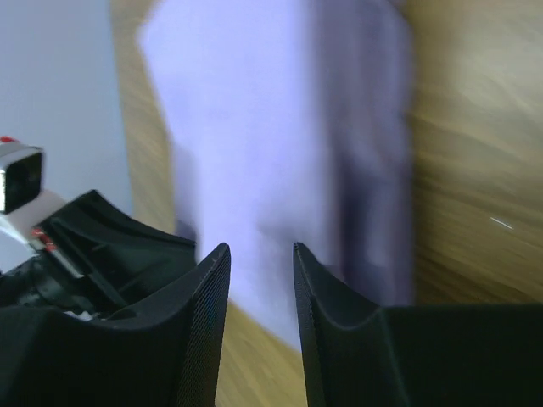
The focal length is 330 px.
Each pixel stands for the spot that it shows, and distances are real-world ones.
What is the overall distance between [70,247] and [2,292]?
0.083 metres

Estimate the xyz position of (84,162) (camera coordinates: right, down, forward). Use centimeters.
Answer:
(-39.2, -8.9, 68.4)

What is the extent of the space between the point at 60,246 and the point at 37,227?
0.020 m

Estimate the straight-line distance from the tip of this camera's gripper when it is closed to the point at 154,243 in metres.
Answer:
0.144

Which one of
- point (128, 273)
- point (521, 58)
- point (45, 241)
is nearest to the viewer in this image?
point (521, 58)

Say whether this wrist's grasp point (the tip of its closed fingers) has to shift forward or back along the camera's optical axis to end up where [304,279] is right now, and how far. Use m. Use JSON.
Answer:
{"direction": "back", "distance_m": 0.046}

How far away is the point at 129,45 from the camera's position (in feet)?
1.463

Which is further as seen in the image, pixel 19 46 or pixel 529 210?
pixel 19 46

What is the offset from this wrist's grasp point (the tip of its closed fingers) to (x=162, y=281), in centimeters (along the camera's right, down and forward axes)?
(-8.5, 4.2, 12.1)

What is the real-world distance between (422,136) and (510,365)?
0.289 ft

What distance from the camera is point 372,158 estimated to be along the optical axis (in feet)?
0.405

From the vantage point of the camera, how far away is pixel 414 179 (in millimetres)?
112

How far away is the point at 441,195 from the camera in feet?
0.342

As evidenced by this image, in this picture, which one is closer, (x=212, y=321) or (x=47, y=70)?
(x=212, y=321)

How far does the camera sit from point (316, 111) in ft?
0.455

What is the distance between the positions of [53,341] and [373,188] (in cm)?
11.1

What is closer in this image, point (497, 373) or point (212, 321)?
point (497, 373)

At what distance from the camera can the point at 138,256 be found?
25.9 centimetres

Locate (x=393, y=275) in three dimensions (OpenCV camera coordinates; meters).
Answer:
(0.045, 0.026, 0.126)

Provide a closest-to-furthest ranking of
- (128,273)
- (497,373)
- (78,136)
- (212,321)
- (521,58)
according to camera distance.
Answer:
(497,373) < (521,58) < (212,321) < (128,273) < (78,136)

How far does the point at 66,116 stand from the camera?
637 mm

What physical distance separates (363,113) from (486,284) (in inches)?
2.74

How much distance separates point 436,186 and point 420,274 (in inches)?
1.30

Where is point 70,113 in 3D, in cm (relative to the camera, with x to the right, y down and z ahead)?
(-39.3, -17.8, 63.7)

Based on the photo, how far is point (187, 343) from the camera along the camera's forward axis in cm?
7.5

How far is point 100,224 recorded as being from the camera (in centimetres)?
26.2

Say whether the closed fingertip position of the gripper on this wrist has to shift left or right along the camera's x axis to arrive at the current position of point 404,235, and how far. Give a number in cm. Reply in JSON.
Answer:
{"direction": "right", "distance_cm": 5.3}
